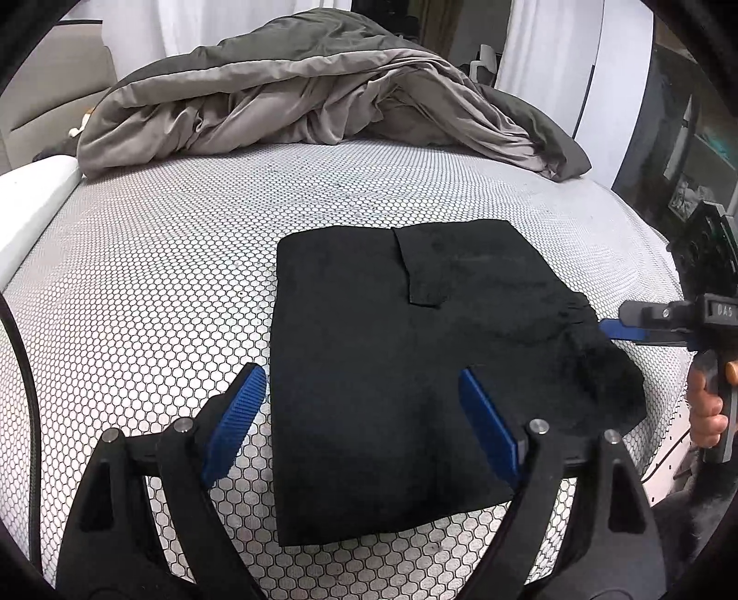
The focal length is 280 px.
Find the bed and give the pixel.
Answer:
(162,286)

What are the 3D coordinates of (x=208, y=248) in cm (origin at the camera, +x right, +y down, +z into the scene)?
(-18.9, -5.6, 31.1)

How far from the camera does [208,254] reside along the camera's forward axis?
303 mm

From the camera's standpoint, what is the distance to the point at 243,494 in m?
0.142

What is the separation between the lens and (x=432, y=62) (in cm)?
48.4

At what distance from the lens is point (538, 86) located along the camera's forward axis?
133.1 centimetres

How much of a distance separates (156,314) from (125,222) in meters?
0.243

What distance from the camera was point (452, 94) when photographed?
1.843ft

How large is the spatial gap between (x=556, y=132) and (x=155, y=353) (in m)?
1.171

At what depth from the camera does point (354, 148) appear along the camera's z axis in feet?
2.030

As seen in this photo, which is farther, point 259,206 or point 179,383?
point 259,206

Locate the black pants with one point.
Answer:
[405,360]

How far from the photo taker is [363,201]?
43.7 cm

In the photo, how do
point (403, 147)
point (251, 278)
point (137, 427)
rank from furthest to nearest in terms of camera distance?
point (403, 147), point (251, 278), point (137, 427)

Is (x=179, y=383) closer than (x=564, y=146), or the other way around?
(x=179, y=383)

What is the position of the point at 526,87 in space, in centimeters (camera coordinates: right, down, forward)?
(120.4, -150.4, 138.0)

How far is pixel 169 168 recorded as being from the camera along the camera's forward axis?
45.5cm

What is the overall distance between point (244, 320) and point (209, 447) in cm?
19.7

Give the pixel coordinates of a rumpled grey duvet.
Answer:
(300, 106)

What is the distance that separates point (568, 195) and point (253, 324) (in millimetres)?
924
